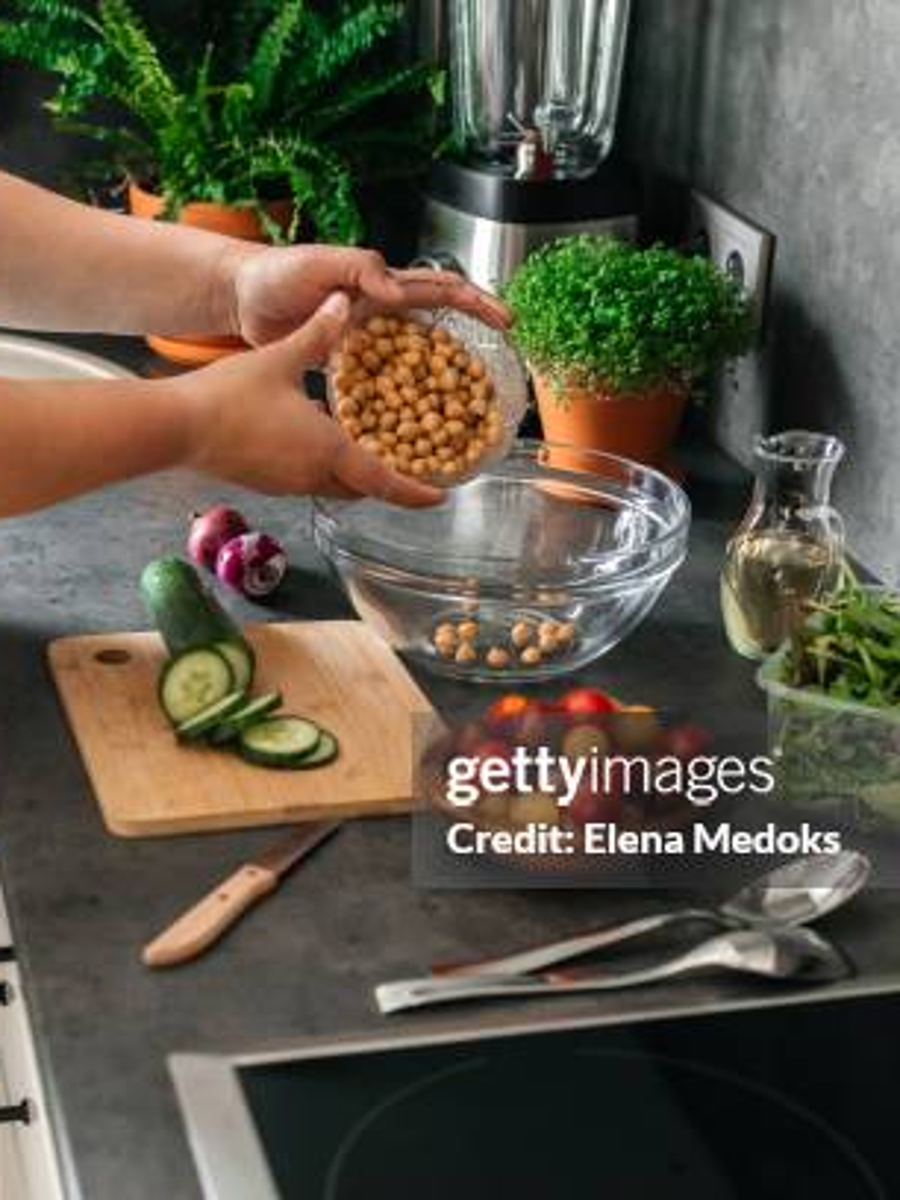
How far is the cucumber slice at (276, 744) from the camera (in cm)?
121.7
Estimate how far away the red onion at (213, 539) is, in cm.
150.0
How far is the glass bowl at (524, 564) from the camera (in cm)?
138.4
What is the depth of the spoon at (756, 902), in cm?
105.3
